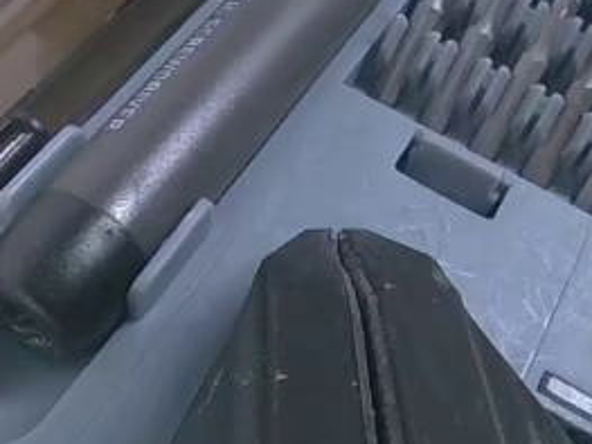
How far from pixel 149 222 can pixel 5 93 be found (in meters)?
0.044

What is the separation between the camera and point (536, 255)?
0.393 feet

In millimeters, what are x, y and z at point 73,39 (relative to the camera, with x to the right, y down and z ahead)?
(-36, -30, 141)

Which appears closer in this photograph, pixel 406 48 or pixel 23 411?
pixel 23 411

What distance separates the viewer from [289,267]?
0.298 ft

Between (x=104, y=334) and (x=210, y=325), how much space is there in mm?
13

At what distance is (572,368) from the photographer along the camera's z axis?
11.1cm

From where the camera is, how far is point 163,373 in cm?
10.6

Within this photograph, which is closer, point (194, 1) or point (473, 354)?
point (473, 354)

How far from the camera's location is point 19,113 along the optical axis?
115 millimetres

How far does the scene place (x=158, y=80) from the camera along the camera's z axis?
113 mm

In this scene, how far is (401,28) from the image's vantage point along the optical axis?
0.142 m

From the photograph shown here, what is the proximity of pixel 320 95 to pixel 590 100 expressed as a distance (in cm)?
4.3

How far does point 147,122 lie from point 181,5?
0.026 metres

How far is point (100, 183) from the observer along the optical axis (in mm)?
99

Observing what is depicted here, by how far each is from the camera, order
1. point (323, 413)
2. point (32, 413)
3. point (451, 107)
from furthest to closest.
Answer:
point (451, 107) → point (32, 413) → point (323, 413)

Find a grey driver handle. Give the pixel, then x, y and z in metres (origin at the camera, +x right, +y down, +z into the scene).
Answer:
(253, 30), at (-0.006, -0.027, 0.125)

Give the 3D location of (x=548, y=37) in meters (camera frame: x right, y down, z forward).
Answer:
(0.041, -0.030, 0.145)
